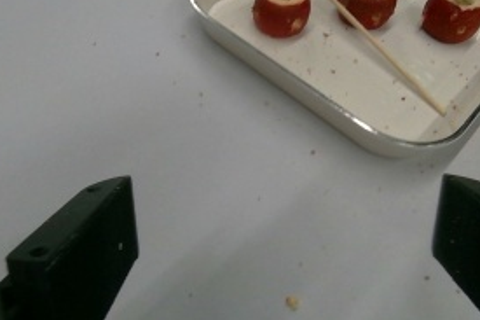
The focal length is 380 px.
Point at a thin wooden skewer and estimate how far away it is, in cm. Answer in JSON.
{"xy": [348, 14], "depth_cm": 19.9}
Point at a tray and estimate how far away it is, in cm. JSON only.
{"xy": [327, 67], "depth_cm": 18.8}
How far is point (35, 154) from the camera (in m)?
0.151
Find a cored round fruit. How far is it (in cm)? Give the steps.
Position in the image: (280, 11)
Opposite edges: (252, 9), (309, 9)
Apparent size = 309 - 252 = 57 px
Actual size ≈ 2.9 cm
Depth = focal length · actual size / apparent size = 380 · 2.9 / 57 = 19.3 cm
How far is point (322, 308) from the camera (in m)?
0.128
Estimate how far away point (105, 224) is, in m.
0.080
